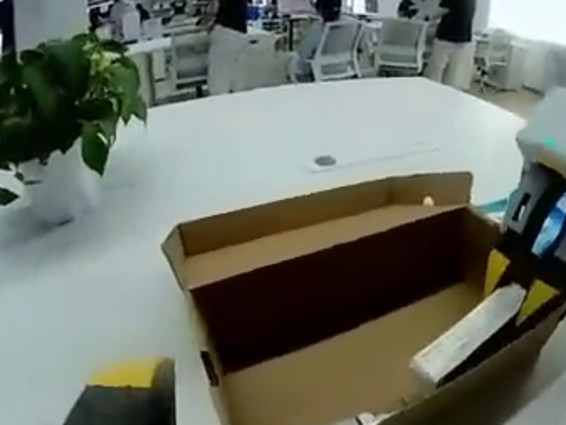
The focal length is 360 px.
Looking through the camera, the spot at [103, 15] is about 177.5 inches away.
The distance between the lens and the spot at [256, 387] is 11.2 inches.
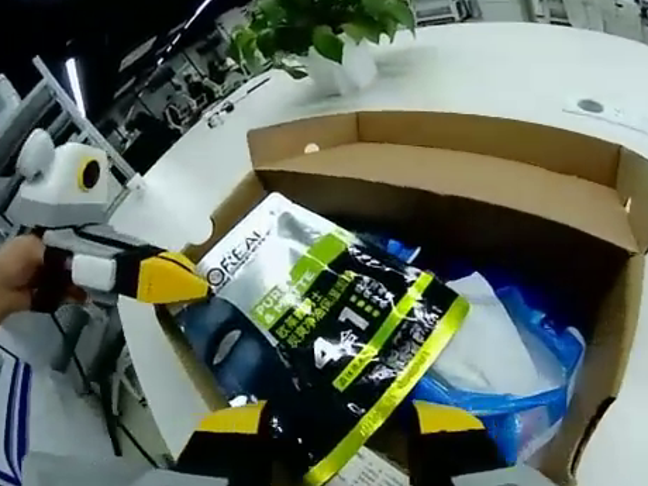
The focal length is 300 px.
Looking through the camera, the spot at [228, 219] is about 10.3 inches away.
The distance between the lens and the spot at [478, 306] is 4.9 inches.
